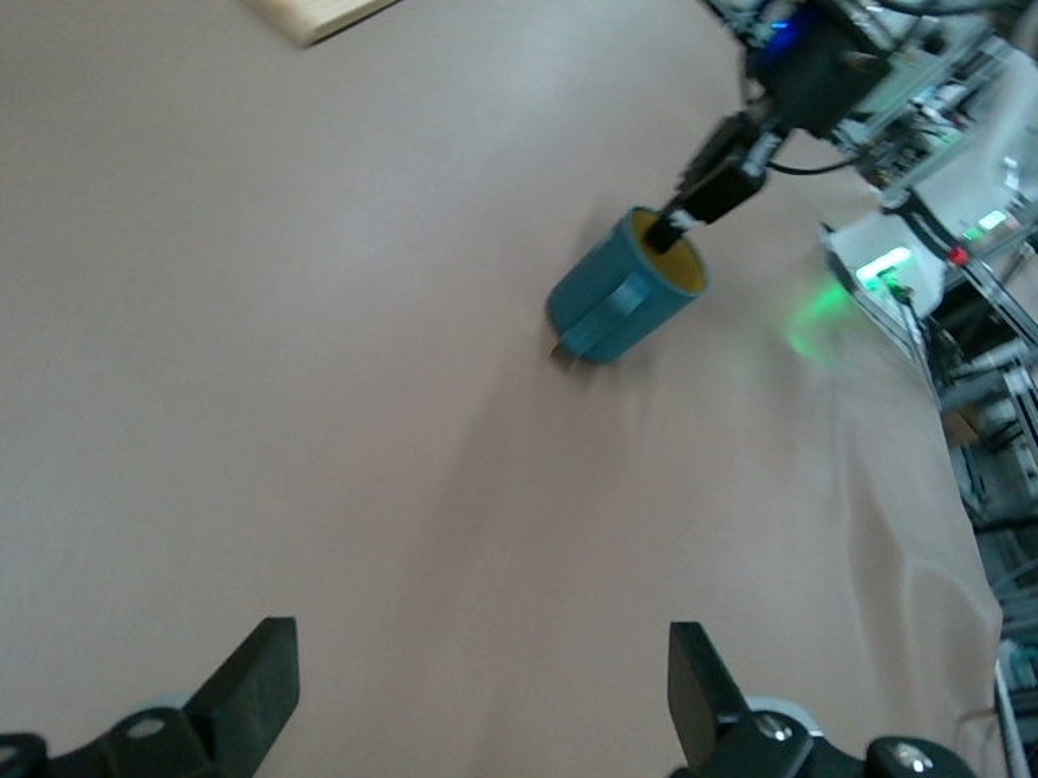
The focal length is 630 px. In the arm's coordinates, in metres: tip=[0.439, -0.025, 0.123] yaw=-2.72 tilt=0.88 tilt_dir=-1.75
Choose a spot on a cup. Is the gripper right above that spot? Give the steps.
Cup: at (625, 292)
Where the gripper would land: (316, 704)
Gap right in the picture ~ 0.147 m
Gap up in the picture ~ 0.256 m
Picture right, in the arm's axes = (cos(yaw), sin(yaw)) = (cos(-2.72), sin(-2.72)) = (-0.912, -0.409)
Picture up, in the arm's axes = (-sin(yaw), cos(yaw)) = (0.409, -0.912)
Move = gap right * picture right + gap up * picture up = 0.147 * (-0.912, -0.409) + 0.256 * (0.409, -0.912) = (-0.029, -0.294) m
Target = tip + move = (0.439, -0.025) + (-0.029, -0.294) = (0.410, -0.319) m
Length of the move = sqrt((-0.029)**2 + (-0.294)**2) = 0.295 m
Lined up (within 0.02 m)? 0.295 >= 0.02, so no
